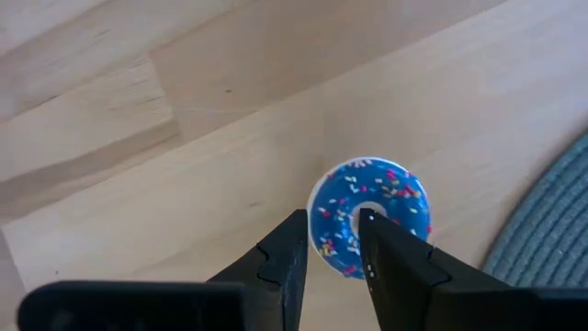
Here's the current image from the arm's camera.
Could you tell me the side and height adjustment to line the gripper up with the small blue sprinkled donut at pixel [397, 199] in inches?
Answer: Right by 1.0 in and up by 0.4 in.
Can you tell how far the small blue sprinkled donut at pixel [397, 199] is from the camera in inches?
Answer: ~4.1 in.
